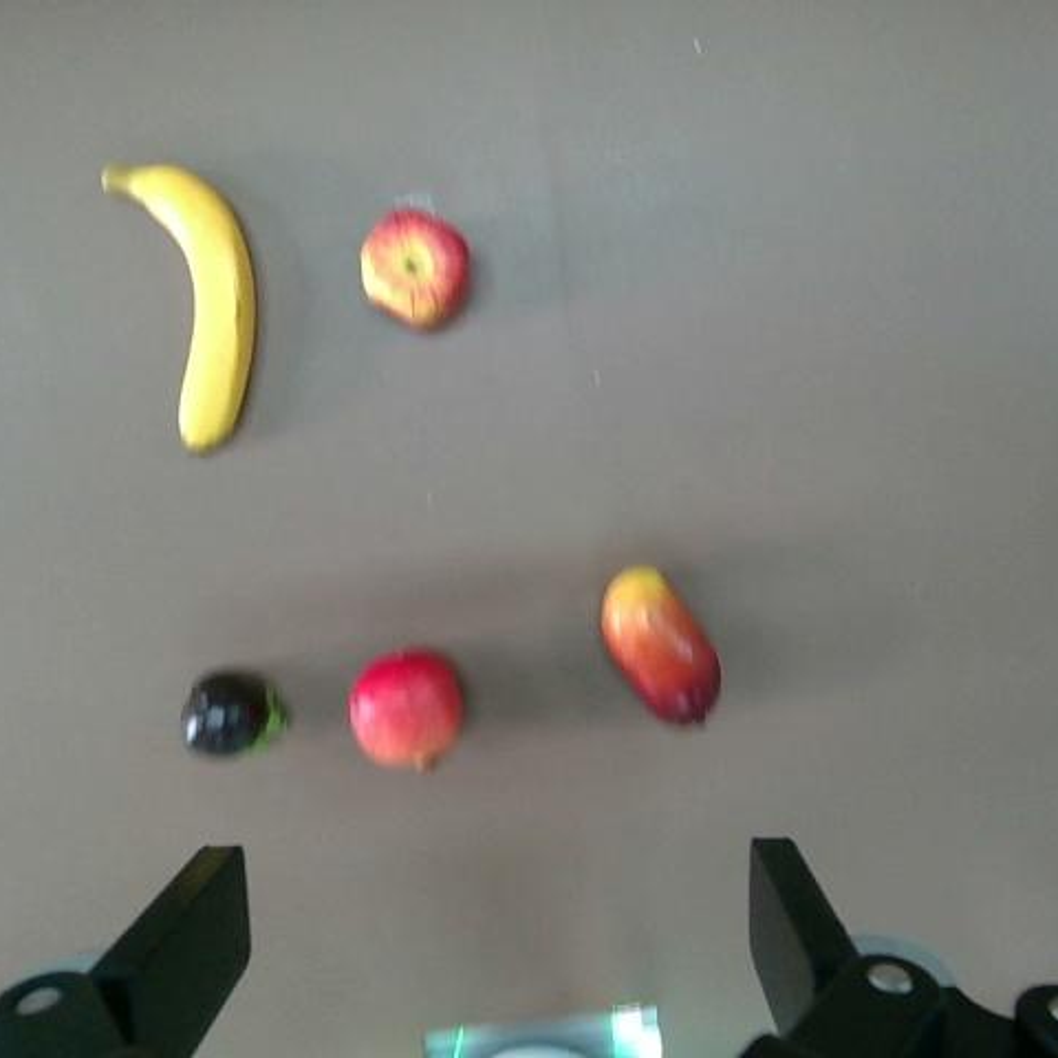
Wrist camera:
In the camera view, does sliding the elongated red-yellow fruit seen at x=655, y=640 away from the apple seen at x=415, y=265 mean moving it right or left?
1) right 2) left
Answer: 1
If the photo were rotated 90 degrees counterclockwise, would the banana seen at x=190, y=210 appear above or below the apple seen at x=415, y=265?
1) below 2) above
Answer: 1
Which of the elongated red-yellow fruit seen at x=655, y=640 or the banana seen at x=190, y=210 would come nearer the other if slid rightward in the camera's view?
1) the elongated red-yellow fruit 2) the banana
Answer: 2
